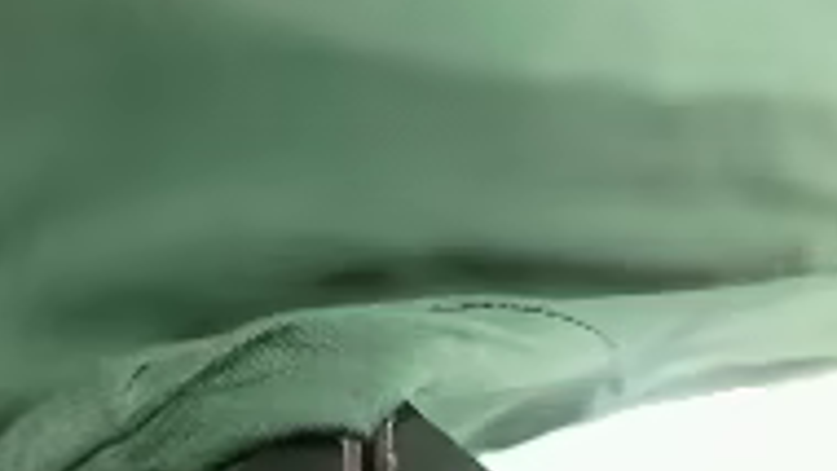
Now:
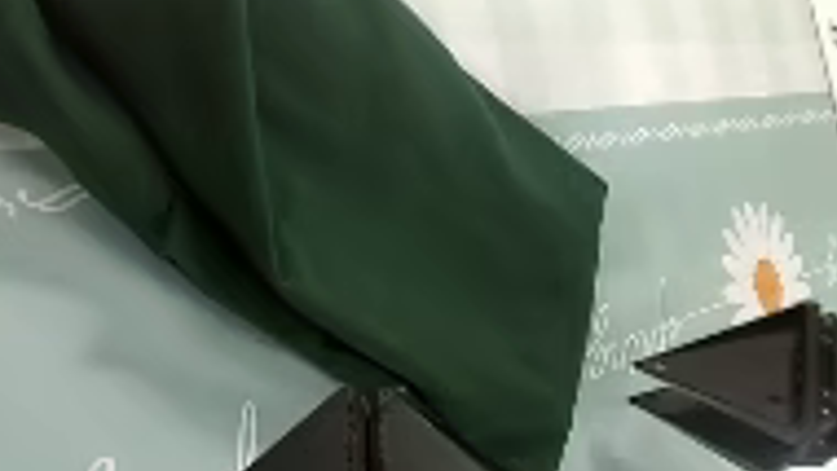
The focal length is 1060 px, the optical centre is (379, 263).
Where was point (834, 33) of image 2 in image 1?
out of view
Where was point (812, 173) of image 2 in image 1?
out of view
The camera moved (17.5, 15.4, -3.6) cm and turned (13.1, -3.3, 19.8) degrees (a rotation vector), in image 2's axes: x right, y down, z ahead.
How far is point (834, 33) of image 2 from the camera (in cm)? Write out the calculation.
Same point in image 1: out of view, so can't triangulate
Depth ≈ 89.0 cm
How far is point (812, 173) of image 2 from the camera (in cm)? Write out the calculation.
Same point in image 1: out of view, so can't triangulate
Depth ≈ 81.1 cm
